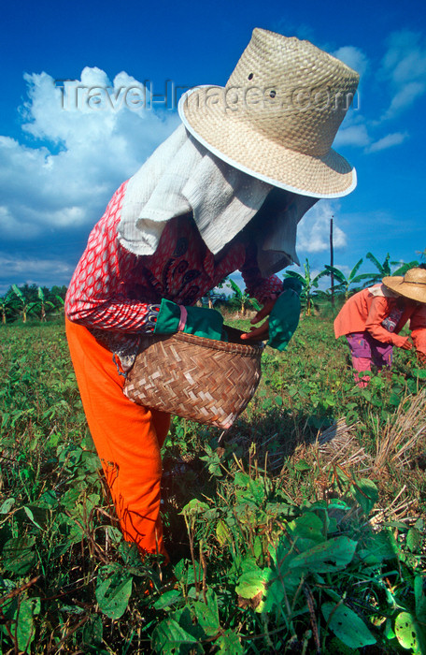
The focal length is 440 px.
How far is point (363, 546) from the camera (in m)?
0.84
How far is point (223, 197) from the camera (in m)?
0.92
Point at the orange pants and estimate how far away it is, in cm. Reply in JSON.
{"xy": [122, 440], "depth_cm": 108.9}
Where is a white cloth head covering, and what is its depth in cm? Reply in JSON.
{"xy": [207, 203], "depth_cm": 90.8}
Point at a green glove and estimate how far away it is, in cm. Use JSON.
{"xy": [285, 315], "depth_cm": 110.2}
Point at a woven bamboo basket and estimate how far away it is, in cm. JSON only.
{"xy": [195, 376], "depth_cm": 96.3}
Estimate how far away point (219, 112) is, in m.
0.93
